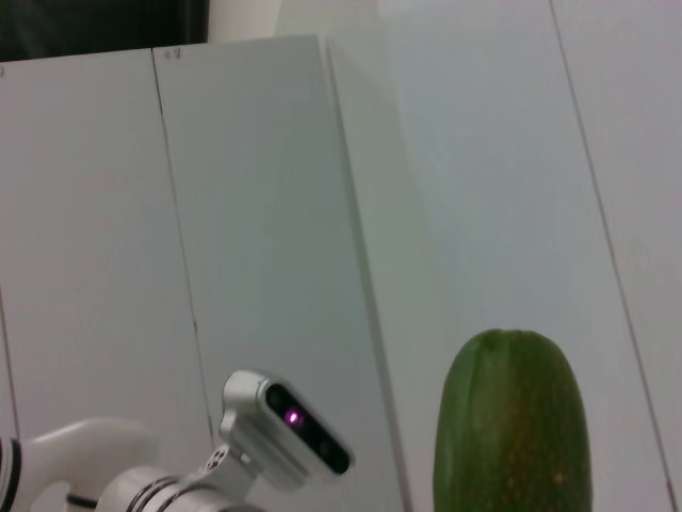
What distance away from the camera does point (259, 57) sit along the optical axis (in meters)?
1.31

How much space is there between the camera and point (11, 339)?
1205 millimetres

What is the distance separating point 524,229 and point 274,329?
0.70 metres

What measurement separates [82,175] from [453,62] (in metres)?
0.80

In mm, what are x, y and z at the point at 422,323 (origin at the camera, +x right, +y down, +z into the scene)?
(119, 105, 1031)

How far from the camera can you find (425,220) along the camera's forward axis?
0.94m

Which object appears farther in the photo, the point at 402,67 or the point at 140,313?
the point at 140,313

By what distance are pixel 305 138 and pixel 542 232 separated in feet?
2.46

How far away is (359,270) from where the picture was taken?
130.3cm

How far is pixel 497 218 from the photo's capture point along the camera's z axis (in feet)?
2.39

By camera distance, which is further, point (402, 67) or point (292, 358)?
point (292, 358)

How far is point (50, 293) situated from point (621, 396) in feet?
3.37

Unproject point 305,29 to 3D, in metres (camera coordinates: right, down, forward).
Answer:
(-0.091, -0.488, 1.383)

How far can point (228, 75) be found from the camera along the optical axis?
51.09 inches

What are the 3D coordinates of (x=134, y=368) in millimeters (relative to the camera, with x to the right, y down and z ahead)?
(-405, 209, 1233)

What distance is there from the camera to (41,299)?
1217mm

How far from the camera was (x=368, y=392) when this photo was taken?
1.29 metres

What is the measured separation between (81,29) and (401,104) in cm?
232.8

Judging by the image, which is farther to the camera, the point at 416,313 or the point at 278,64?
the point at 278,64

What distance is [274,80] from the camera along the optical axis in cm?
130.8

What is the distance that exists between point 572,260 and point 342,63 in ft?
2.38
